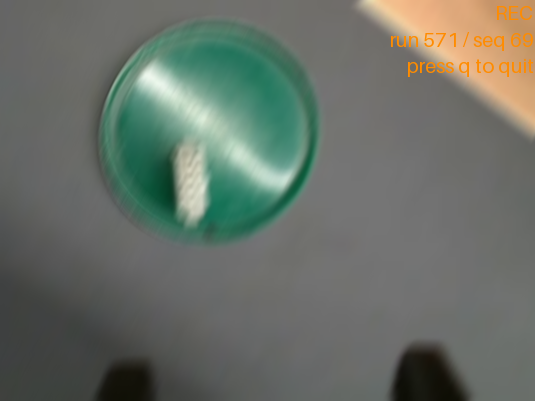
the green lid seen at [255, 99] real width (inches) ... 3.7
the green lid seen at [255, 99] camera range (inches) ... 11.4
